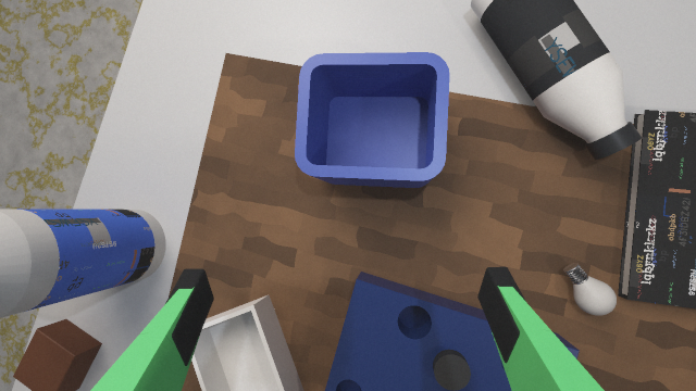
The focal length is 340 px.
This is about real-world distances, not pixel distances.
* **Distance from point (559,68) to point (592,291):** 6 inches
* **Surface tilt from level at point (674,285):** 0 degrees
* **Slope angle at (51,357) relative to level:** 0 degrees
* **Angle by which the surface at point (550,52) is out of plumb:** 59 degrees
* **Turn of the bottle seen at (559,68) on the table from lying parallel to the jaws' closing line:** 61 degrees
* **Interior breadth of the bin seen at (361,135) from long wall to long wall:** 3 inches
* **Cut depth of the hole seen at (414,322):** 1 inch
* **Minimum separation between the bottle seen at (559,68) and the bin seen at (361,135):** 2 inches
